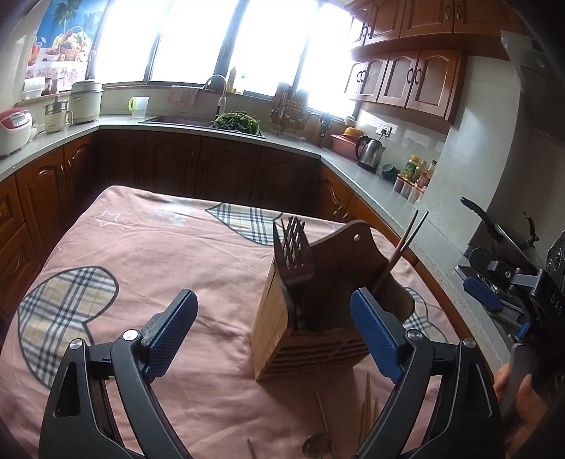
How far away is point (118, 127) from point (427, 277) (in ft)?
5.216

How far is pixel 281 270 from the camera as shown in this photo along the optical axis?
6.22 inches

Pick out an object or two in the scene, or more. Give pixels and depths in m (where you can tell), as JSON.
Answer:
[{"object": "sink", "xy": [176, 120]}, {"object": "wooden utensil holder", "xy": [301, 317], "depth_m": 0.162}, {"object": "L-shaped kitchen counter", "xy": [368, 176]}, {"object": "pink cloth", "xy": [149, 247], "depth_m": 0.332}]

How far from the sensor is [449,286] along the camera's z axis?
392mm

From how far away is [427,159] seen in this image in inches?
39.87

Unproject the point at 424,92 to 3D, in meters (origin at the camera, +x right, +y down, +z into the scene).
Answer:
(0.767, -0.701, 0.723)

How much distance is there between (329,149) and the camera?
1.581 m

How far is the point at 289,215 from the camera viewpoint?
55.9cm

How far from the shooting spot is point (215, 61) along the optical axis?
54.87 inches

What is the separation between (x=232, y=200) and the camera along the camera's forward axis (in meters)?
1.344

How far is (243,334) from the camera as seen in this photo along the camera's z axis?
0.254 m

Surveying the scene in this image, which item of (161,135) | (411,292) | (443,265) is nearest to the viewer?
(411,292)

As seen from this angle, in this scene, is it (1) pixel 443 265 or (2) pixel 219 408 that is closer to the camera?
(2) pixel 219 408

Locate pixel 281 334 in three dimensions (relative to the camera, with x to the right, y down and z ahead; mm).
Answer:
(7, 76, 148)

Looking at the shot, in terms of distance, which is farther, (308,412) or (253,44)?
(253,44)

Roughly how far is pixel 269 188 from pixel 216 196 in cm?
33.1

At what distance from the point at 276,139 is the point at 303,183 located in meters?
0.332

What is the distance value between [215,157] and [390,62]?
4.207 feet
